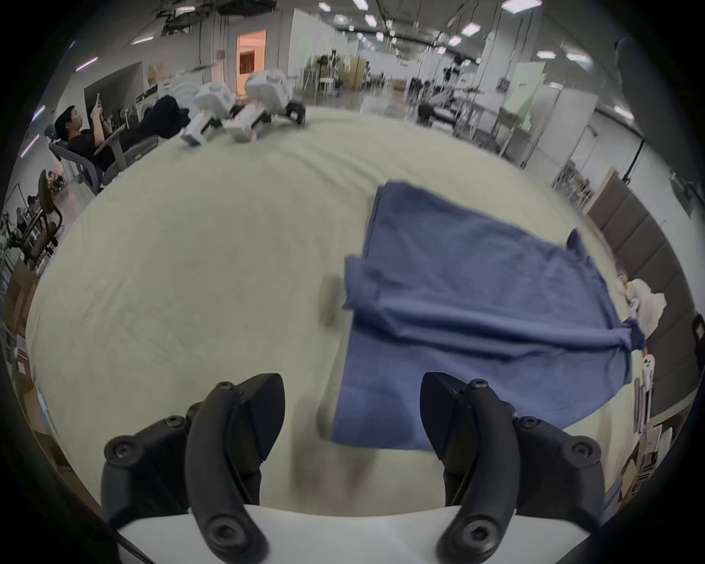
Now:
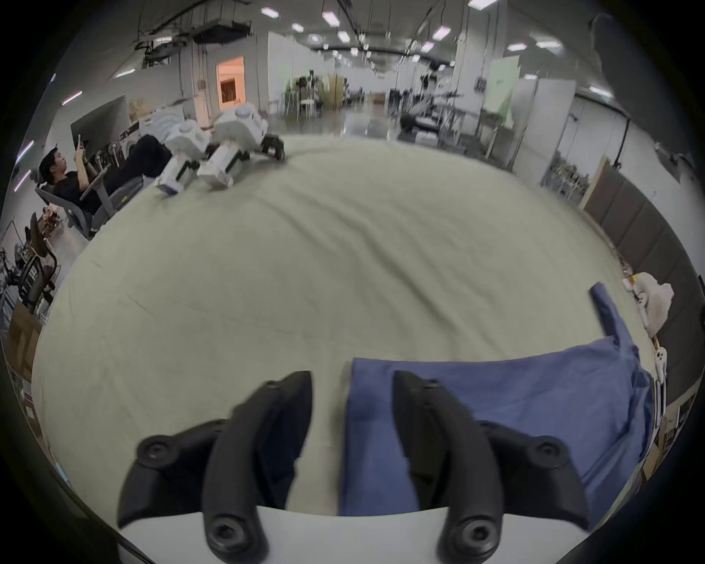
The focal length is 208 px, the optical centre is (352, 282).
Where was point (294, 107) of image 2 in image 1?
[312, 84]
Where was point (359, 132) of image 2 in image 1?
[377, 112]
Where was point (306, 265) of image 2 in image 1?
[324, 198]
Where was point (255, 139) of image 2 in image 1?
[281, 102]
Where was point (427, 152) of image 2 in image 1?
[443, 137]
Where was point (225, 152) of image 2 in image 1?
[252, 110]
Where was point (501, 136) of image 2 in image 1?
[517, 137]
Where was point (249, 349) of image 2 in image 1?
[268, 251]
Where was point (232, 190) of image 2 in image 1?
[256, 143]
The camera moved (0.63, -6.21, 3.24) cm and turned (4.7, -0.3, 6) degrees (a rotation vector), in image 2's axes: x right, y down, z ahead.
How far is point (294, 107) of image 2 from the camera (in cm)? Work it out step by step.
Same point in image 1: (312, 84)
Lens distortion: too large to triangulate
Depth ~ 390.0 cm
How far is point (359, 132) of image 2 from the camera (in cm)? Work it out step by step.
Same point in image 1: (377, 112)
Lens distortion: too large to triangulate
Depth ~ 287.2 cm
